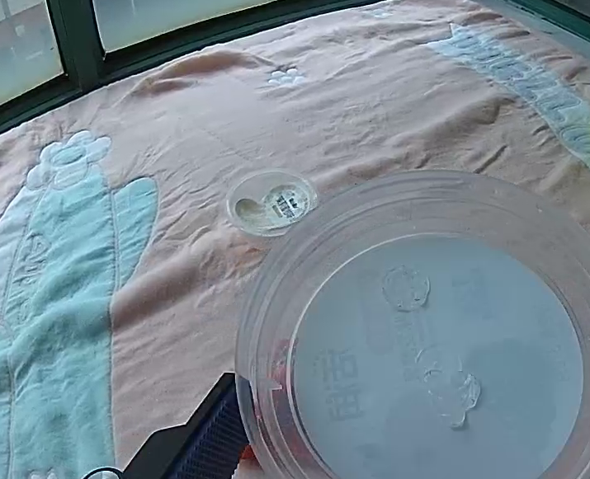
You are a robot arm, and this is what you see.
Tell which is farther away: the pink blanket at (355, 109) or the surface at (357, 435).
pink blanket at (355, 109)
